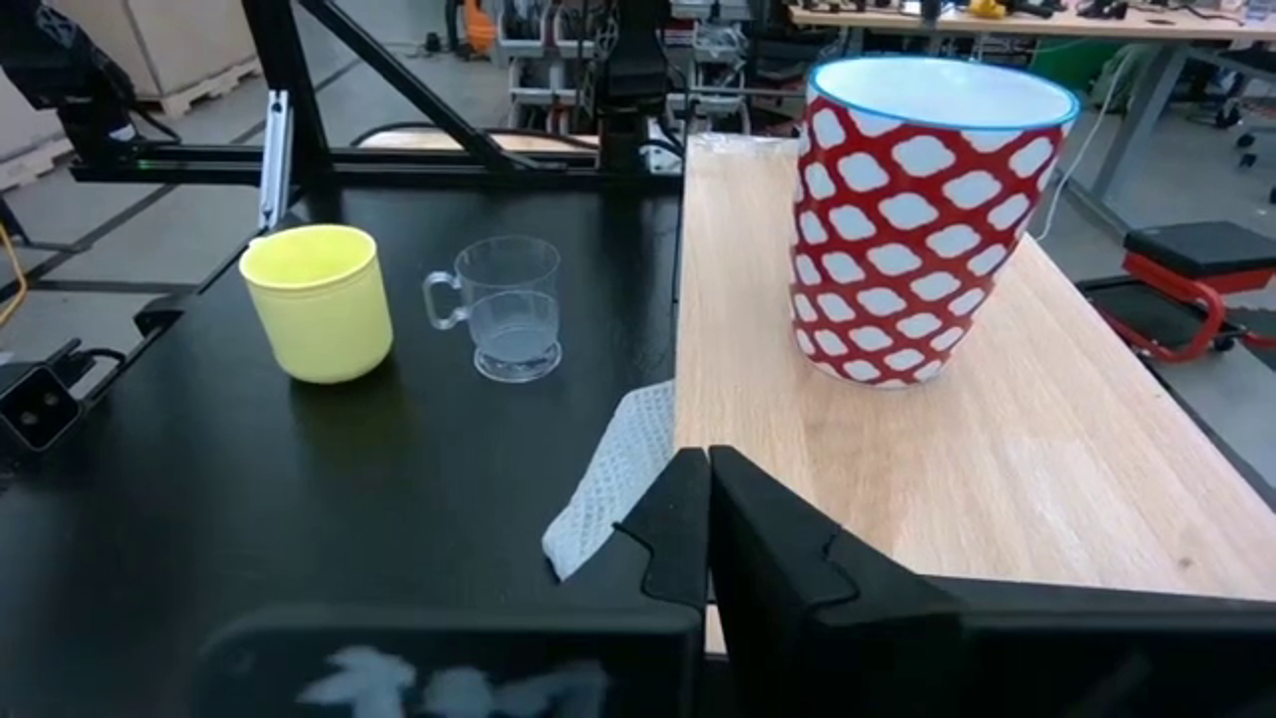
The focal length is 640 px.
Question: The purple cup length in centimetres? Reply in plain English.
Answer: I don't see the purple cup anywhere in the frame.

